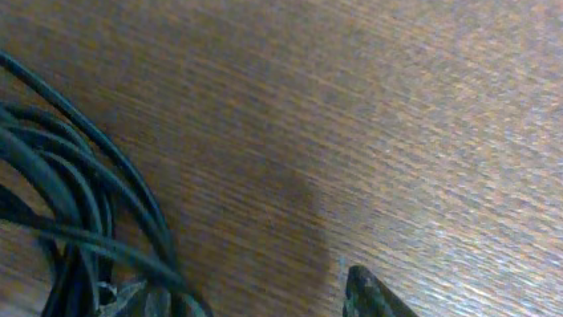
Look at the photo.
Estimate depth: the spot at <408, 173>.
I'd estimate 11.6 cm.

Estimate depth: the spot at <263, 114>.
I'd estimate 11.7 cm.

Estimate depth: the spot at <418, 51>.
I'd estimate 12.0 cm.

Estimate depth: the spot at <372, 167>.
I'd estimate 11.6 cm.

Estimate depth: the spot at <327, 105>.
I'd estimate 11.7 cm.

